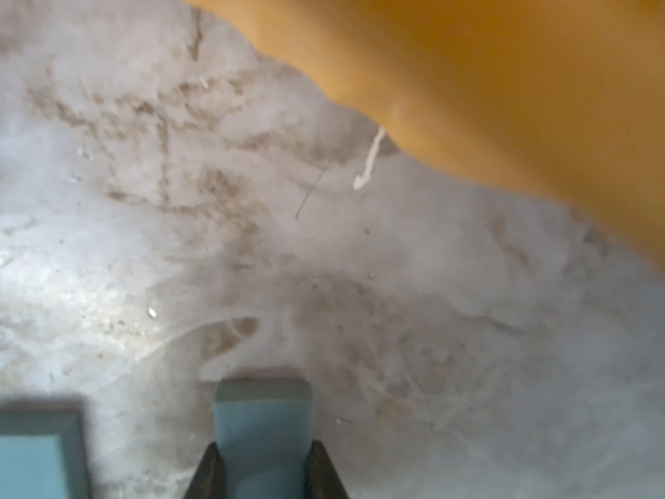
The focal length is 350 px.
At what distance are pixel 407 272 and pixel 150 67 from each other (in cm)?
7.3

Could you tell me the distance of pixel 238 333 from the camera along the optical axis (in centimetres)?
8.5

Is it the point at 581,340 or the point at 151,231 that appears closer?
the point at 151,231

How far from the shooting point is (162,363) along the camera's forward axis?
0.270 ft

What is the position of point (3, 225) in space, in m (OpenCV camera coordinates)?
(-0.076, -0.005, 0.068)

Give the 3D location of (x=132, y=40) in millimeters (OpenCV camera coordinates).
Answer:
(-42, -41, 68)

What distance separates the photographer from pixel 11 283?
0.231 feet

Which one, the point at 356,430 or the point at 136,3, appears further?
the point at 356,430

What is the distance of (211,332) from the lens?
0.084 m

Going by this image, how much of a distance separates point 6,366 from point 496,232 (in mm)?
127

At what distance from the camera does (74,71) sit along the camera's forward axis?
0.216 feet

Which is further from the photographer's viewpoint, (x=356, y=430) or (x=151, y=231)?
(x=356, y=430)

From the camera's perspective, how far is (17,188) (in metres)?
0.067

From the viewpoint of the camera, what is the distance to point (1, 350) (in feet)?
0.238

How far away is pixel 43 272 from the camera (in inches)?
2.82

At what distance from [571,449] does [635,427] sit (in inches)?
0.71

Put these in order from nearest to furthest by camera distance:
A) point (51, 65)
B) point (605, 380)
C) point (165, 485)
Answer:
point (51, 65) → point (165, 485) → point (605, 380)

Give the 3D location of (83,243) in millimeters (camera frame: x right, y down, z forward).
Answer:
(-59, -1, 72)

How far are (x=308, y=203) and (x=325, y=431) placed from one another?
59 mm

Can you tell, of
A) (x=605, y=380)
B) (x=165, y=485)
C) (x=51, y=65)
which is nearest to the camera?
(x=51, y=65)

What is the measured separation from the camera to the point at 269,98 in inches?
3.00

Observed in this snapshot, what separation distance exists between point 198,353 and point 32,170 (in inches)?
2.18
